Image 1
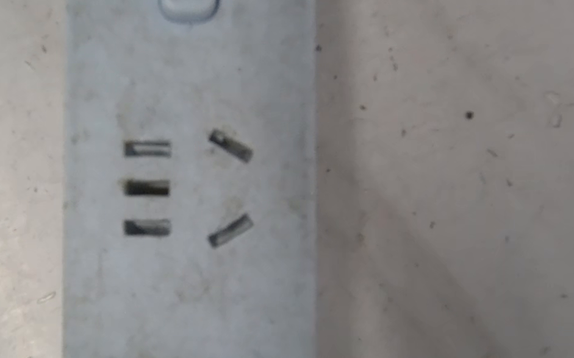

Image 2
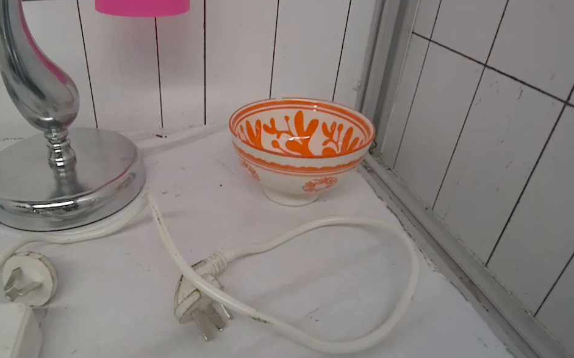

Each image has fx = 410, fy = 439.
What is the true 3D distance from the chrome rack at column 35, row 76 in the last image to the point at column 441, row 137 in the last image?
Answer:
The 3D distance between the chrome rack at column 35, row 76 in the last image and the point at column 441, row 137 in the last image comes to 36.0 centimetres.
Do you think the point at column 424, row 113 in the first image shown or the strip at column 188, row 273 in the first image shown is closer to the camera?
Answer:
Between the point at column 424, row 113 in the first image shown and the strip at column 188, row 273 in the first image shown, the one that comes first in depth is the strip at column 188, row 273 in the first image shown.
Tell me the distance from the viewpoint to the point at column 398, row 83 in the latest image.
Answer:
Along the camera's viewing axis, the point at column 398, row 83 in the latest image is 49.5 centimetres out.
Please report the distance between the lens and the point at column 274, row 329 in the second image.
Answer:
The camera is separated from the point at column 274, row 329 in the second image by 24.6 centimetres.
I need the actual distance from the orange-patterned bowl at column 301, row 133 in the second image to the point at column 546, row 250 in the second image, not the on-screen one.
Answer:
From the orange-patterned bowl at column 301, row 133 in the second image to the point at column 546, row 250 in the second image it is 19.4 centimetres.
